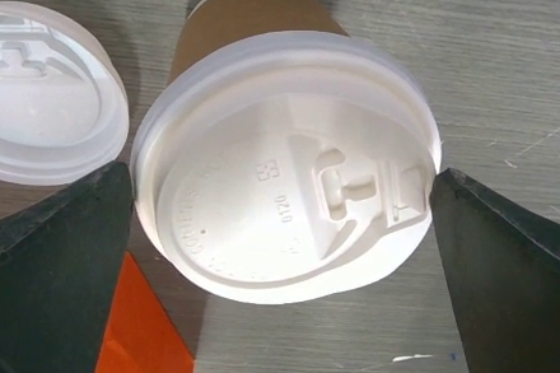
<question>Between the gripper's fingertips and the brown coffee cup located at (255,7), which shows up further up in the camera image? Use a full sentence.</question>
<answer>The brown coffee cup located at (255,7) is further up in the camera image.</answer>
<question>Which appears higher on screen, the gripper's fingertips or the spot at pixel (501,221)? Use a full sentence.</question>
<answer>In the 2D image, the gripper's fingertips appear higher than the spot at pixel (501,221).</answer>
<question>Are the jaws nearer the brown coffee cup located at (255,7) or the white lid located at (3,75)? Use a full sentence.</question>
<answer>When the brown coffee cup located at (255,7) and the white lid located at (3,75) are compared by distance to the fingertips, the closer is the brown coffee cup.</answer>
